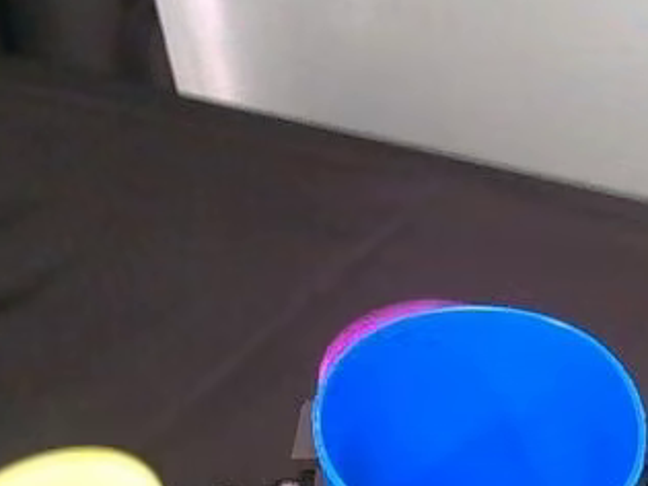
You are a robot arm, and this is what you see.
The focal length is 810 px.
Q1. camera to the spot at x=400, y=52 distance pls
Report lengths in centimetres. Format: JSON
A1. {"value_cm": 87.3}

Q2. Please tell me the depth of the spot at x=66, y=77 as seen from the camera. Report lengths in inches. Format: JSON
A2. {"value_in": 30.7}

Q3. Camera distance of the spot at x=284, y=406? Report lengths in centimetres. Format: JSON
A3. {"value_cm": 35.8}

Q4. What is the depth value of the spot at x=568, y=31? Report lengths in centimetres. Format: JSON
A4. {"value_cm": 72.4}

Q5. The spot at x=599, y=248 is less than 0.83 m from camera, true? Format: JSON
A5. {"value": true}

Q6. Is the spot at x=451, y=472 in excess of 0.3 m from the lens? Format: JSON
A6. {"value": false}

